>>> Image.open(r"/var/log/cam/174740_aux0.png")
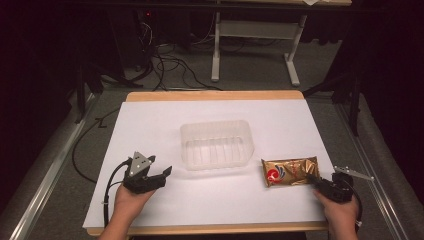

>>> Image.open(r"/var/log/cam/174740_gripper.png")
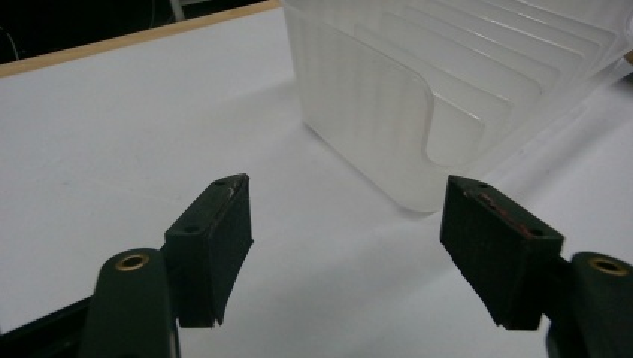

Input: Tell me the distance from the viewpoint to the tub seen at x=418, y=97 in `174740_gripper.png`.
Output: 14.0 cm
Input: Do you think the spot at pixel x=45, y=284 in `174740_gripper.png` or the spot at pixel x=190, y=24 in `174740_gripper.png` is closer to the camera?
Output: the spot at pixel x=45, y=284 in `174740_gripper.png`
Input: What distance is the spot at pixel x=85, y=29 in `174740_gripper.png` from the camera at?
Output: 131.6 cm
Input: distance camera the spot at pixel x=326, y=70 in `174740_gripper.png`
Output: 18.5 cm
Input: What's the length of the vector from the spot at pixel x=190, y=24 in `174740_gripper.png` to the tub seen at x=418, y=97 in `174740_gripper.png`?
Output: 35.1 cm
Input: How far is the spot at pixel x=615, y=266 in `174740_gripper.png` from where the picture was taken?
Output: 6.4 cm
